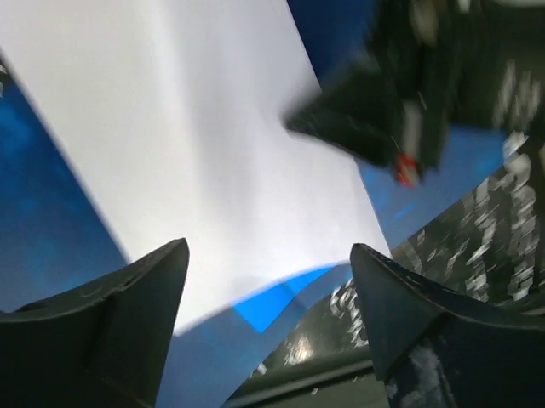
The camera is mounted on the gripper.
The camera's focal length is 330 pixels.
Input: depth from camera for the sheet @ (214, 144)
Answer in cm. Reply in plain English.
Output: The camera is separated from the sheet @ (214, 144) by 27.9 cm.
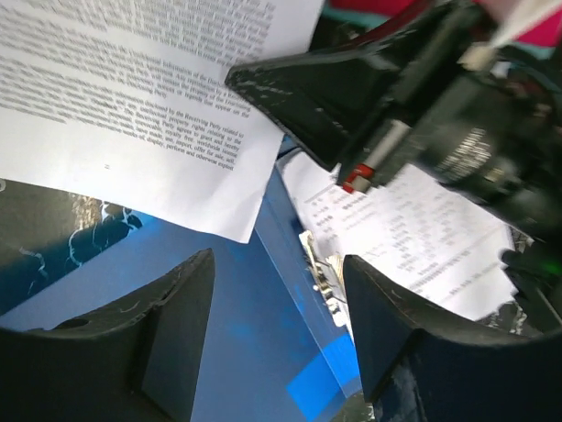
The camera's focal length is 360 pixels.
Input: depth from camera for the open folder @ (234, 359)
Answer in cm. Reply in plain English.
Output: The camera is separated from the open folder @ (234, 359) by 34.2 cm.
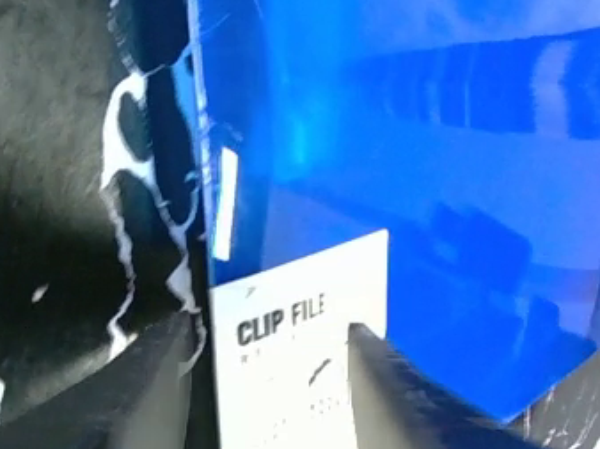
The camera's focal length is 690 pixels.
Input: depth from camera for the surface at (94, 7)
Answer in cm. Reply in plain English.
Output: The camera is separated from the surface at (94, 7) by 13.0 cm.
